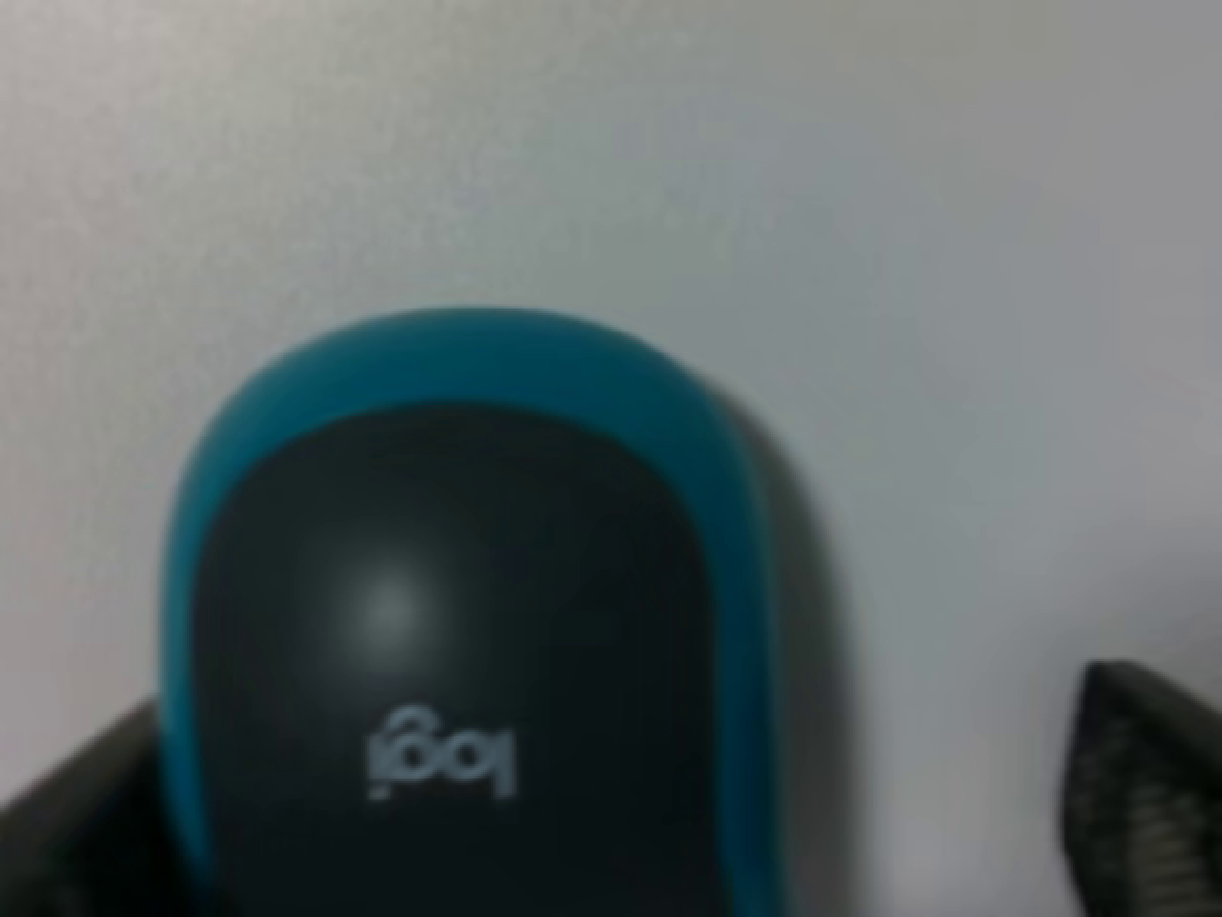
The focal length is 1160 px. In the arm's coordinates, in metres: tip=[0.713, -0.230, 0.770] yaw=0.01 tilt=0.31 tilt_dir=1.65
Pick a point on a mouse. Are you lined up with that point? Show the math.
Mouse: pixel (468, 633)
Going straight down, the gripper lands at: (638, 748)
Offset right in the picture ≈ -0.014 m
Offset up in the picture ≈ 0.019 m
Picture right, in the arm's axes = (cos(yaw), sin(yaw)) = (cos(0.01), sin(0.01)) = (1.000, 0.010)
Picture up, in the arm's axes = (-sin(yaw), cos(yaw)) = (-0.010, 1.000)
Move = offset right × picture right + offset up × picture up = -0.014 × (1.000, 0.010) + 0.019 × (-0.010, 1.000) = (-0.014, 0.019) m
New position = tip + move = (0.713, -0.230) + (-0.014, 0.019) = (0.699, -0.211) m
Distance to move = √((-0.014)² + 0.019²) = 0.024 m
Lined up (within 0.02 m)? 0.024 ≥ 0.02, so no
